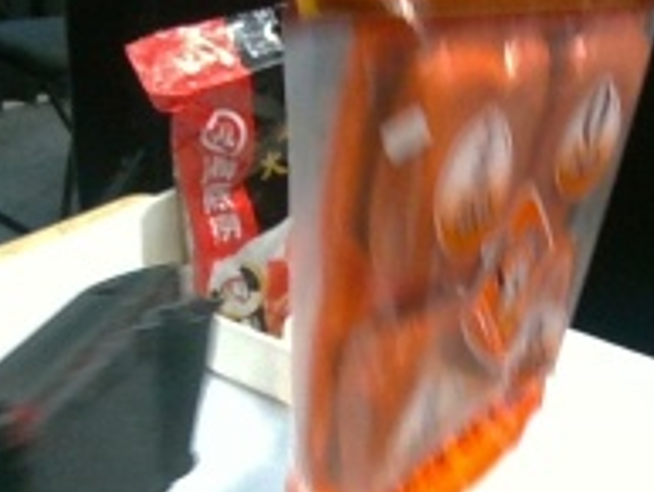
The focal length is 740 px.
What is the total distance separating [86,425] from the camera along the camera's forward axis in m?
0.073

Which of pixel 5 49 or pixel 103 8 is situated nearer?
pixel 103 8

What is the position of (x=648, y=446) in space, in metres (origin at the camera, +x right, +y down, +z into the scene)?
(0.206, 0.128, 0.442)

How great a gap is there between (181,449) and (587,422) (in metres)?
0.419

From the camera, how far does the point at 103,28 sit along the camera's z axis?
145.8cm

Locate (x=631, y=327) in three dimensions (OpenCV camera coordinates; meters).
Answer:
(0.310, 0.082, 0.712)

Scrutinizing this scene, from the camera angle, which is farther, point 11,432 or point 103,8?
point 103,8

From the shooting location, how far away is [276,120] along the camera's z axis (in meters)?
0.417

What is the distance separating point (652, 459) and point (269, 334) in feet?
0.827

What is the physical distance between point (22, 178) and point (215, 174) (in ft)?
6.212

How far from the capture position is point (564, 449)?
43.4 cm

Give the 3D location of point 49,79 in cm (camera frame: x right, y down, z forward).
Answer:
(-57.9, -34.9, 164.7)

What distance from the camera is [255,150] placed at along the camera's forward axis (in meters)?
0.421

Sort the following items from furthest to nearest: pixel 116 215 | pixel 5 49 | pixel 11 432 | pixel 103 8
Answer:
pixel 5 49 > pixel 103 8 > pixel 116 215 > pixel 11 432

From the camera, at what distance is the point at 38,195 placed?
6.734 ft

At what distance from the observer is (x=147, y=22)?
4.650 feet

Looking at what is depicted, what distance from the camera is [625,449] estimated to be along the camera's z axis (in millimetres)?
438

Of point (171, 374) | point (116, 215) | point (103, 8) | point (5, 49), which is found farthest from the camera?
point (5, 49)

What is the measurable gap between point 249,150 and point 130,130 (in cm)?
118.2

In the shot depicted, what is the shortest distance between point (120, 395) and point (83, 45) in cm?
151.9

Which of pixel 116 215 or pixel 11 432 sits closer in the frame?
pixel 11 432

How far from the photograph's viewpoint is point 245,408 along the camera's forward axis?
1.446ft

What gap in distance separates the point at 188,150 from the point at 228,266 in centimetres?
7.8
